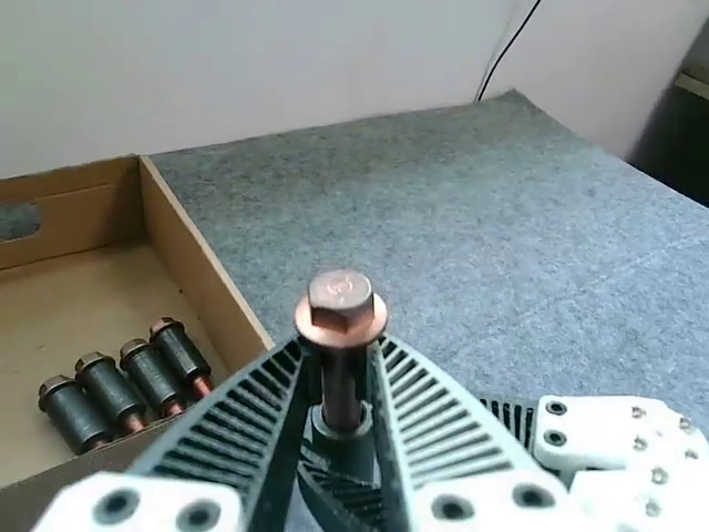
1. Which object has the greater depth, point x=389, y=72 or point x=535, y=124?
Point x=535, y=124
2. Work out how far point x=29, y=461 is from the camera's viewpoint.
Approx. 23.6 cm
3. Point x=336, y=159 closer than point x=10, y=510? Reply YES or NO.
NO
